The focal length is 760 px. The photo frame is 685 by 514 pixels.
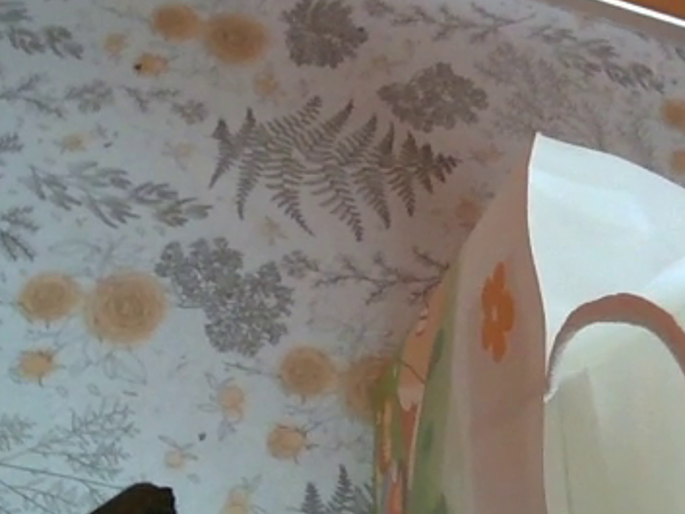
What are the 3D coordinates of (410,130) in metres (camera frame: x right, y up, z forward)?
(0.045, 0.083, 0.498)

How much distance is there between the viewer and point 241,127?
486 mm

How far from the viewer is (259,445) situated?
411 millimetres

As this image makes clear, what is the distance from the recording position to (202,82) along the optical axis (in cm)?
49.7

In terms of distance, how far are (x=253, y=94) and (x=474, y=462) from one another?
35.1cm

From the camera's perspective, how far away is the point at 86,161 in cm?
46.8

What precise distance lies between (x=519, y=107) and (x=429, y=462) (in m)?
0.329

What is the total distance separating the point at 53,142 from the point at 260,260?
143 mm

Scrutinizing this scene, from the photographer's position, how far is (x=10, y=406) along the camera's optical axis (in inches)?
16.13

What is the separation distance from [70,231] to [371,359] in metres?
0.186

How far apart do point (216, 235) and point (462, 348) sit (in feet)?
0.870

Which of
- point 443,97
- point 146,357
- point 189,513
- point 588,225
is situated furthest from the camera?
point 443,97

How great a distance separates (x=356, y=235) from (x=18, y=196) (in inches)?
7.64

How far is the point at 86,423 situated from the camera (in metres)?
0.409

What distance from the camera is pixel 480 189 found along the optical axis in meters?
0.485

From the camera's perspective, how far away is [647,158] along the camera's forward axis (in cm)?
50.7

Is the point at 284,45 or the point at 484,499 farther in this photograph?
the point at 284,45

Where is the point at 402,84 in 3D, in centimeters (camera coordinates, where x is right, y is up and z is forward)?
(4.1, 11.6, 51.1)

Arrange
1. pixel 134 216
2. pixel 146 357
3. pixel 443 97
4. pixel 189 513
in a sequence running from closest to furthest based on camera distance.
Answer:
pixel 189 513 → pixel 146 357 → pixel 134 216 → pixel 443 97

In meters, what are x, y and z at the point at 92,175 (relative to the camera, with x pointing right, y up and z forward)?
(-0.146, 0.048, 0.465)

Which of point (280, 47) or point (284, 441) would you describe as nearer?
point (284, 441)

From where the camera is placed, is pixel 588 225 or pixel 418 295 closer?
pixel 588 225

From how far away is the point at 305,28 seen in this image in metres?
0.522
